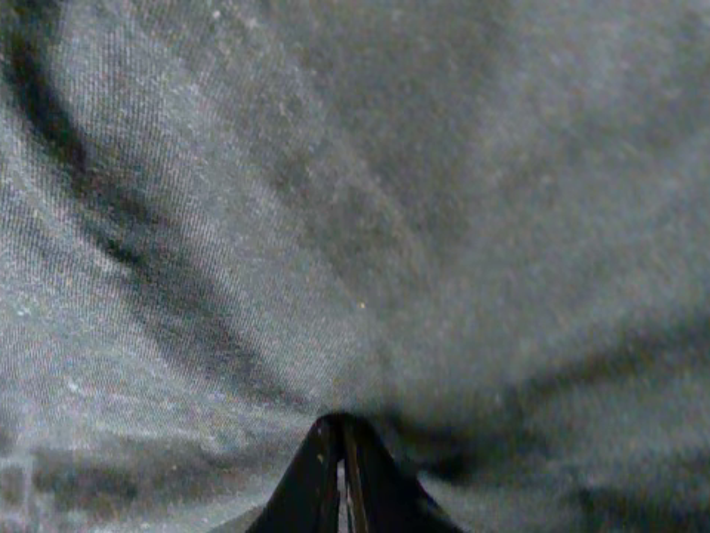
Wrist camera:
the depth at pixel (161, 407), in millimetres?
The z-distance from the camera to pixel (161, 407) is 109 millimetres.
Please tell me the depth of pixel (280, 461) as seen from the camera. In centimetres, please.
Seen from the camera, pixel (280, 461) lies at a depth of 10.6 centimetres.
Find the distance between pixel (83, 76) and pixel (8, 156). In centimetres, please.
The direct distance between pixel (83, 76) and pixel (8, 156) works out to 2.3 centimetres.
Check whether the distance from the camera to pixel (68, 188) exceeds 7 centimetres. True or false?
True
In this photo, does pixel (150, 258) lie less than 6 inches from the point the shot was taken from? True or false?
True
